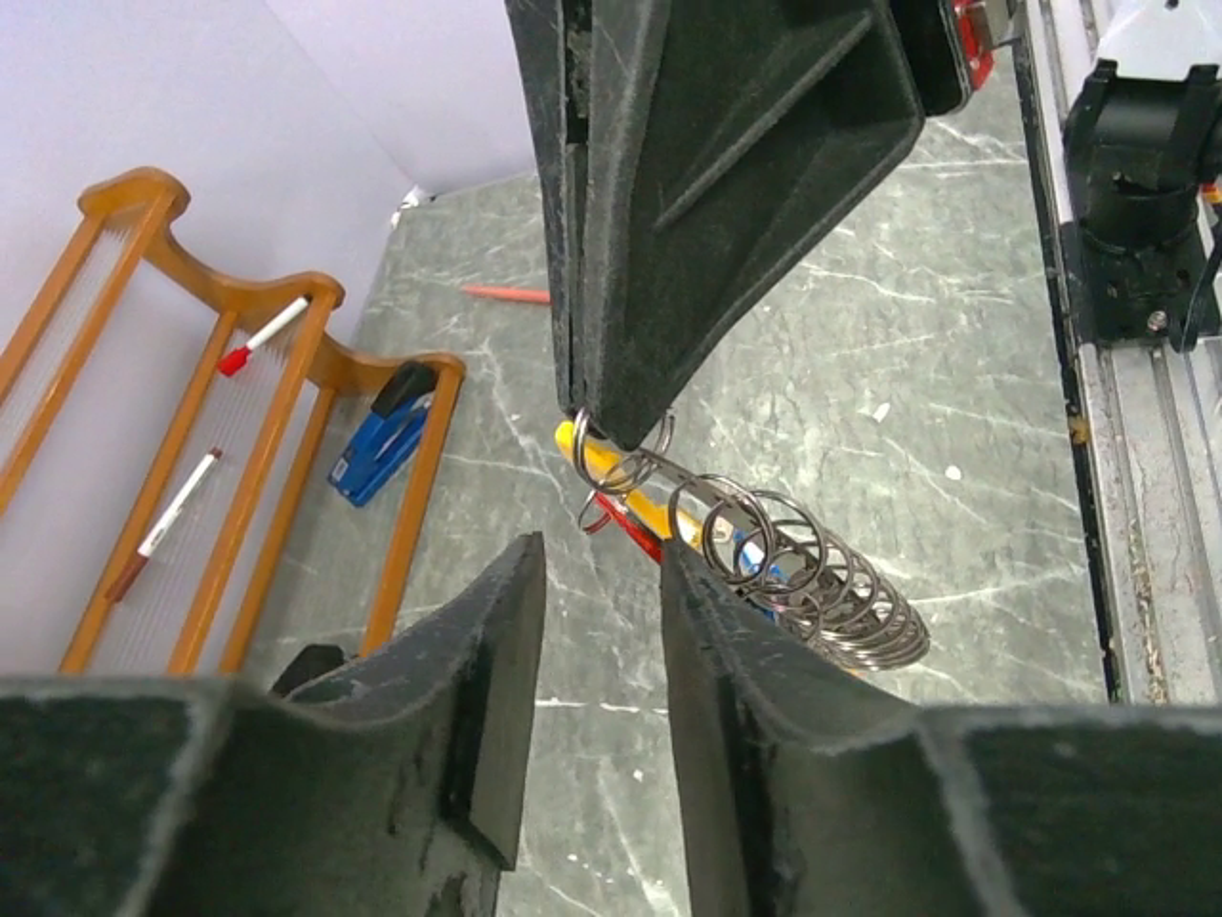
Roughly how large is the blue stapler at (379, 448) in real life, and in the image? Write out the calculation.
Actual span ≈ 15.0 cm
Edge pixels: (348, 499), (429, 367)
Apparent span = √((429 − 348)² + (499 − 367)²) = 155 px
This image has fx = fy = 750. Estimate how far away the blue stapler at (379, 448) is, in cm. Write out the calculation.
Depth = focal length × actual span ÷ apparent span = 750 × 15.0 ÷ 155 = 72.6 cm
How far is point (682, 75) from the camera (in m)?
0.115
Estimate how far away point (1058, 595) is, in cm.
45.4
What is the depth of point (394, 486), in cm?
73.5
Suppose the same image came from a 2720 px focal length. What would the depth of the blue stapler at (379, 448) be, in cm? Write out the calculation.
Depth = focal length × actual span ÷ apparent span = 2720 × 15.0 ÷ 155 = 263.2 cm
